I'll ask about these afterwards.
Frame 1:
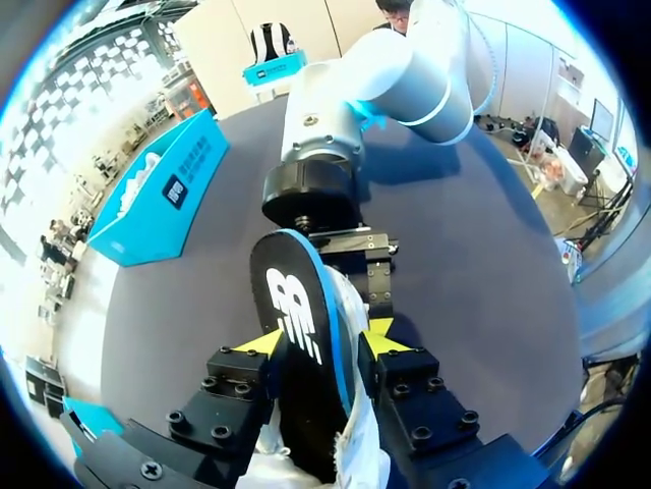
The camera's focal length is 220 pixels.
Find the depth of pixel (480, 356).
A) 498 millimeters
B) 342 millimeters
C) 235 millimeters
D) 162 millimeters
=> D
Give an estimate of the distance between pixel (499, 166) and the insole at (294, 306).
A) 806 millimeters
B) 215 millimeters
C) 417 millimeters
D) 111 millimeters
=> C
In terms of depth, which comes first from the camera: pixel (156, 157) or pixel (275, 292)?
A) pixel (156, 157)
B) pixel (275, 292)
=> B
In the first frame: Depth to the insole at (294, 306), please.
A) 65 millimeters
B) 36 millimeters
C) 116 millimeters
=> C
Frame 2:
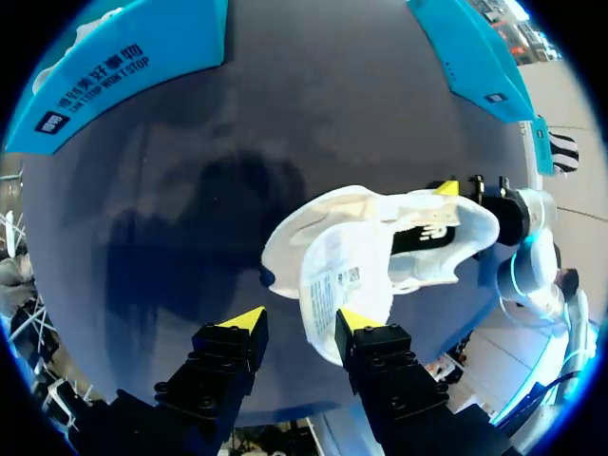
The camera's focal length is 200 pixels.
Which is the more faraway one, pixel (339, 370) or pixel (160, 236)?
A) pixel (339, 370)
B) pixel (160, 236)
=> A
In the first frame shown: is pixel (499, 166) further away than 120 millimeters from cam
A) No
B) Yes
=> B
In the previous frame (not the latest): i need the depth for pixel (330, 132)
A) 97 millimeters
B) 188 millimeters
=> B
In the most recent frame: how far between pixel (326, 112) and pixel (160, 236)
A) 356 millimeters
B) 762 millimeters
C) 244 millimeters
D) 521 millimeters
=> C
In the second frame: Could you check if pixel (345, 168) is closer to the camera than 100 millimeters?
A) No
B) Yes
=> A
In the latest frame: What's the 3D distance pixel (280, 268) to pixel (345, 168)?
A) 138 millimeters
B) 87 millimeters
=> A
